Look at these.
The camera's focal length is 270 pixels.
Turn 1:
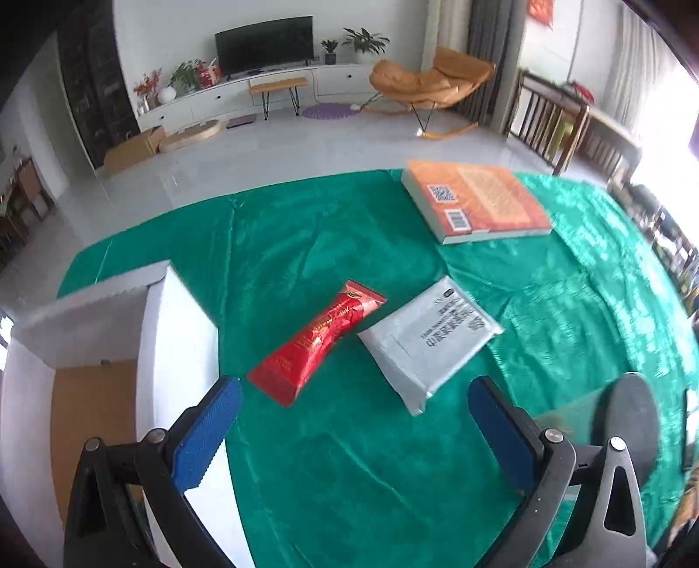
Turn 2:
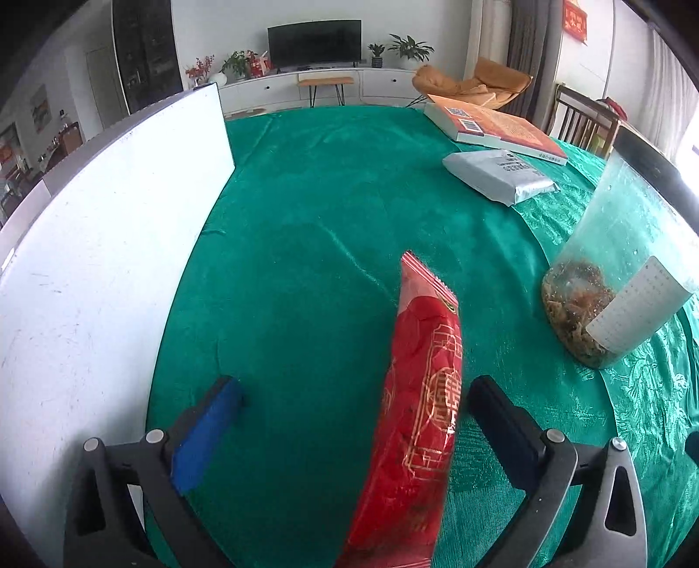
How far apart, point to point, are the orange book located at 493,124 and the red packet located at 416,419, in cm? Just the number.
40
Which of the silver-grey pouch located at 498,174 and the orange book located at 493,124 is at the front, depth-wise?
silver-grey pouch
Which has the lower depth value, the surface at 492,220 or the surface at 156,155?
surface at 156,155
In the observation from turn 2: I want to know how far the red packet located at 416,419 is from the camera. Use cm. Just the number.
7
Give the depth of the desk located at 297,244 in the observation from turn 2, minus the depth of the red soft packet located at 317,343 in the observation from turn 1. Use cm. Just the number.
-5
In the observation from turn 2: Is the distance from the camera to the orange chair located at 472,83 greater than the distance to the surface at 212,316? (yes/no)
Yes.
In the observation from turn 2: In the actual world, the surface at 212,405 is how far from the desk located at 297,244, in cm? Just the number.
11
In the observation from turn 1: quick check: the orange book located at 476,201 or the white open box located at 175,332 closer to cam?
white open box
